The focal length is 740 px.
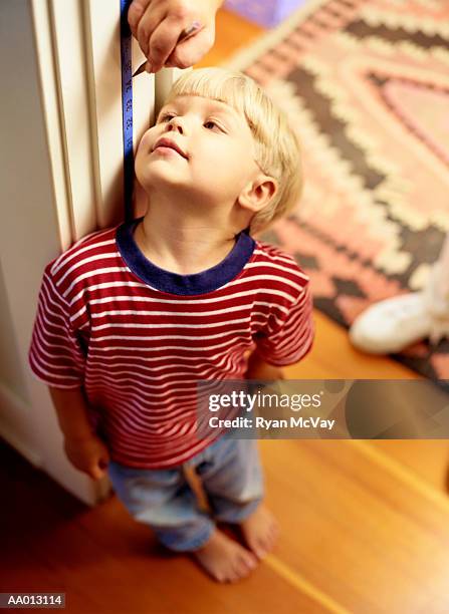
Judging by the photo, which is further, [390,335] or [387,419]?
[390,335]

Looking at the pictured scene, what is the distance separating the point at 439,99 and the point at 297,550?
1.19 meters

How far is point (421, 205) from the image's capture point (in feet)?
5.44

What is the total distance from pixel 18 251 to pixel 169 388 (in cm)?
24

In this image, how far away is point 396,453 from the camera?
1327 millimetres

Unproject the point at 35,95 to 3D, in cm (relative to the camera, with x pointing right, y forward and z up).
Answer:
(-17, 65, 19)

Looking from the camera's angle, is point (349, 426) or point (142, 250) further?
point (349, 426)

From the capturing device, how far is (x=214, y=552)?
1.19m

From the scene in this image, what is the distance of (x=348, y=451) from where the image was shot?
1.33 meters

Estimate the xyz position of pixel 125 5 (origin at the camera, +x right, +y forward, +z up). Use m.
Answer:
(-0.09, 0.65, 0.27)

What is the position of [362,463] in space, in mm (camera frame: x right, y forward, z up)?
(246, 1317, -279)

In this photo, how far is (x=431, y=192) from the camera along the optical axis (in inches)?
66.3

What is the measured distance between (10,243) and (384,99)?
1247 millimetres

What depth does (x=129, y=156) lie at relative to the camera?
0.77m

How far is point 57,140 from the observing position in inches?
27.1

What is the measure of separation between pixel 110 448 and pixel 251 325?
314mm

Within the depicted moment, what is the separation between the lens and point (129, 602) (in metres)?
1.16

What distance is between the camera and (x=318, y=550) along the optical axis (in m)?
1.23

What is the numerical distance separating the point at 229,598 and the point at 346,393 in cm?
39

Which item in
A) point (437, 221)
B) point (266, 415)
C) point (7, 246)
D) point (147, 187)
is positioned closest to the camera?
point (147, 187)

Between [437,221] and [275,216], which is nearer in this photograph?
[275,216]

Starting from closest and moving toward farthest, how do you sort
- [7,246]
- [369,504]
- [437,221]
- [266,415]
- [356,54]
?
[7,246], [266,415], [369,504], [437,221], [356,54]

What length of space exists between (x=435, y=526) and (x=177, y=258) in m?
0.75
